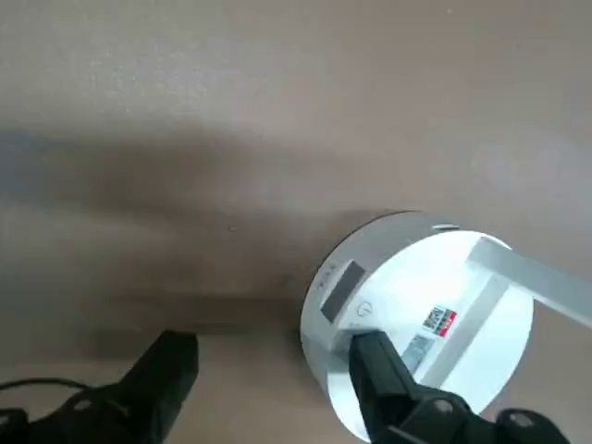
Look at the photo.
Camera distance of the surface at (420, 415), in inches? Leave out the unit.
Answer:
3.5
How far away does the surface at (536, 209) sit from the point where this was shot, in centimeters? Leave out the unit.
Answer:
21.8
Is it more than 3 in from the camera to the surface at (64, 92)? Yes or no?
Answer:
yes
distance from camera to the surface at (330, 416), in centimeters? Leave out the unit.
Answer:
21.0
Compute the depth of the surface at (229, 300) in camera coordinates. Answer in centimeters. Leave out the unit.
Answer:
17.2
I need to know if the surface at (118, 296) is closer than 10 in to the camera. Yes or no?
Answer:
yes
